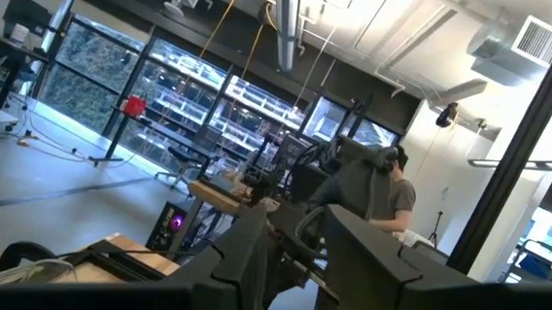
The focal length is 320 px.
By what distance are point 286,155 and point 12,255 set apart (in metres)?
2.802

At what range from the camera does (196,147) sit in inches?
178.18

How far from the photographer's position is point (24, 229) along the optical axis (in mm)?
2094

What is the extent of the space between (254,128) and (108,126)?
212.4cm

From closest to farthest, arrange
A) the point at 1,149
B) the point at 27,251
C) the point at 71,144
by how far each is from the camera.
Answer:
the point at 27,251, the point at 1,149, the point at 71,144

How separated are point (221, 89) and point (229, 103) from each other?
0.238 meters

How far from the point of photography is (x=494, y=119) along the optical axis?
4.086 m

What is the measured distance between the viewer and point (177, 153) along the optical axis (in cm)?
454.0

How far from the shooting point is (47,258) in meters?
0.565

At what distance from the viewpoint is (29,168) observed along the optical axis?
9.817 feet

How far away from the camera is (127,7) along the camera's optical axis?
183.23 inches

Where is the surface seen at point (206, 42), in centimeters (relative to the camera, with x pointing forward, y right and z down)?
(463.2, -101.7, -164.6)

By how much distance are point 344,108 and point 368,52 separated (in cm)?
83.0

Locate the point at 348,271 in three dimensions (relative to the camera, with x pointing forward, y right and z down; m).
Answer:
(0.084, 0.019, 0.031)

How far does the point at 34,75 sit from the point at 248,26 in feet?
9.693

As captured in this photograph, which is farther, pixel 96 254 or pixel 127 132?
pixel 127 132

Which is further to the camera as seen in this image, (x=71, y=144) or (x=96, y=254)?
(x=71, y=144)

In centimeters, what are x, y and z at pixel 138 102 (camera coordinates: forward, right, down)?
(425.0, -186.5, -71.0)

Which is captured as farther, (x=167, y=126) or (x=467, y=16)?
(x=167, y=126)

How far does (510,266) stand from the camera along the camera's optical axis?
3.572 m

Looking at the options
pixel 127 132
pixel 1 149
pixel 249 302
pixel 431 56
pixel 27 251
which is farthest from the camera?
pixel 127 132

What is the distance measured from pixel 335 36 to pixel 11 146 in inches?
158.65

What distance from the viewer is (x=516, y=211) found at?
3301 millimetres
